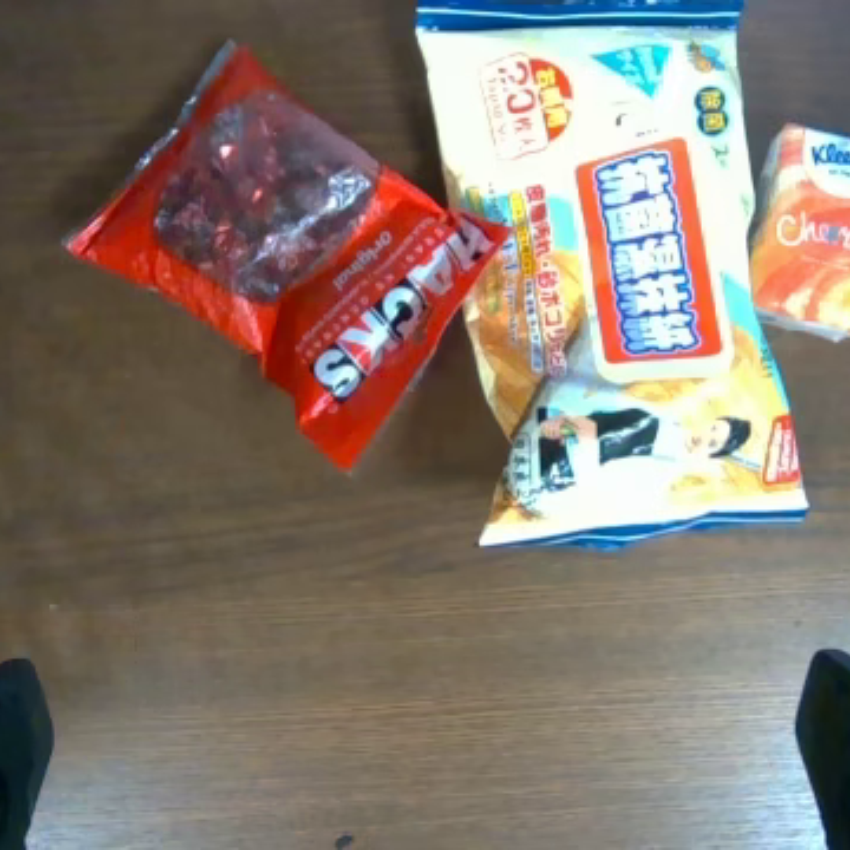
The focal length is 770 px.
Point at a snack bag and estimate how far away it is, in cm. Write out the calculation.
Location: (263, 223)
Edges: (161, 139), (428, 353)
Span in the image = sqrt((428 - 161)**2 + (353 - 139)**2) = 342 px
Real span ~ 13.8 cm
Depth = focal length * real span / span in the image = 770 * 13.8 / 342 = 31.1 cm
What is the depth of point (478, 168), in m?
0.31
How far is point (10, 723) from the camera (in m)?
0.09
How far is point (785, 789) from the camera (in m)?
0.33
